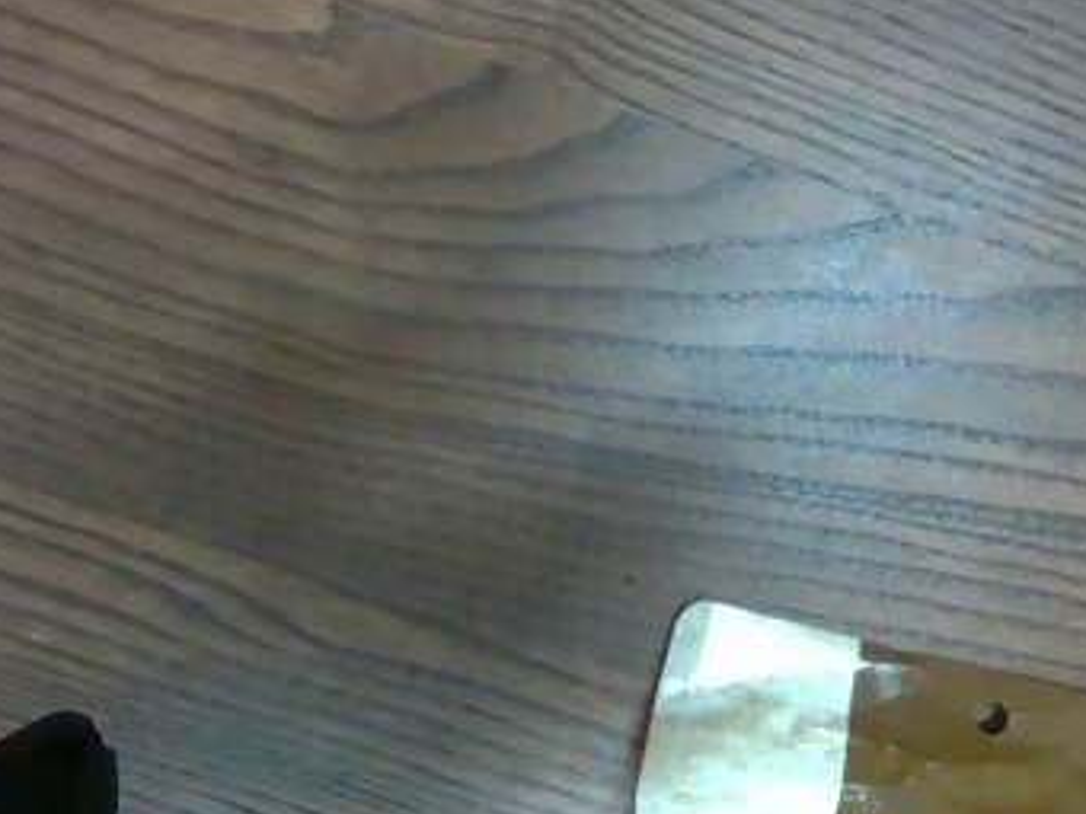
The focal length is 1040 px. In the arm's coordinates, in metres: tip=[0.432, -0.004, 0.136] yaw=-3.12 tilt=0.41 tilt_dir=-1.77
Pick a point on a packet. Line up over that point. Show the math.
Packet: at (870, 774)
Where the gripper would land: (587, 518)
Offset right in the picture ≈ 0.067 m
Offset up in the picture ≈ -0.061 m
Picture right, in the arm's axes = (cos(yaw), sin(yaw)) = (cos(-3.12), sin(-3.12)) = (-1.000, -0.022)
Picture up, in the arm's axes = (-sin(yaw), cos(yaw)) = (0.022, -1.000)
Move = offset right · picture right + offset up · picture up = 0.067 · (-1.000, -0.022) + (-0.061) · (0.022, -1.000) = (-0.068, 0.060) m
Target = tip + move = (0.432, -0.004) + (-0.068, 0.060) = (0.364, 0.056) m
Distance to move = √((-0.068)² + 0.060²) = 0.091 m
Lined up to begin with (within 0.02 m)? 0.091 ≥ 0.02, so no
